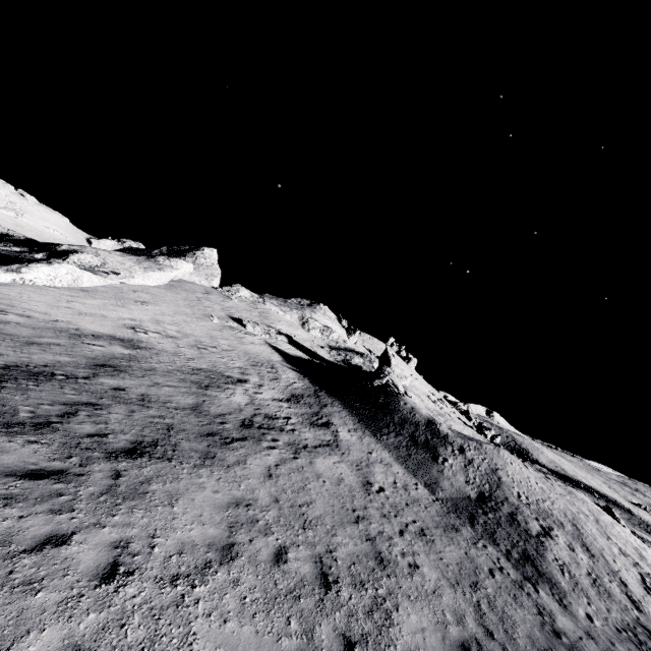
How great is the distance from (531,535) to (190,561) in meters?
14.2

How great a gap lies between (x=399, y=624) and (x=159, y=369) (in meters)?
14.1

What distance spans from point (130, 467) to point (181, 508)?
1.82m

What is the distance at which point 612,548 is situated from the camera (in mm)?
16031

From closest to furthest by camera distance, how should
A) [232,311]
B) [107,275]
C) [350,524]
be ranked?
1. [350,524]
2. [107,275]
3. [232,311]

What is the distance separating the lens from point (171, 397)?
45.2 ft

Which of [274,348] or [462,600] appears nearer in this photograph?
[462,600]

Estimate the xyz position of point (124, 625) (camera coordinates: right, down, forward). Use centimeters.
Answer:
(-270, 402, 437)

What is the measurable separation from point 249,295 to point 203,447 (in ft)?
122

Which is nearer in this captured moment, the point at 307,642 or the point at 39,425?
the point at 307,642

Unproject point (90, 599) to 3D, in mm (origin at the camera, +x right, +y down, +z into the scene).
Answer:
(-3247, 3780, 4488)

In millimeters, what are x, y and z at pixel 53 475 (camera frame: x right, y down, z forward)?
(-5492, 3029, 6570)

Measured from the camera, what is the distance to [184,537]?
6.39 meters

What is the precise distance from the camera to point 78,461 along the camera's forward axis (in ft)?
24.1

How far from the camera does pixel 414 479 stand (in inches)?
615

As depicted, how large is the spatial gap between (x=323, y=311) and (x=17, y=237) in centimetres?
3880

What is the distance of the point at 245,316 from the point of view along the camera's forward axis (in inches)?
1452

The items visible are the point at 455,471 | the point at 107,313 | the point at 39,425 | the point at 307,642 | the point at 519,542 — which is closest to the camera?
the point at 307,642

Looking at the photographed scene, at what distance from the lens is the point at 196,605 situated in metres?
5.11

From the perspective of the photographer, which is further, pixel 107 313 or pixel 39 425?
pixel 107 313

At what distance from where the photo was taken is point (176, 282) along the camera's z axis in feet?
123

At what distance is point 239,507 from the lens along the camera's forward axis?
27.0 feet

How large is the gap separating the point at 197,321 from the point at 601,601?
2781 cm
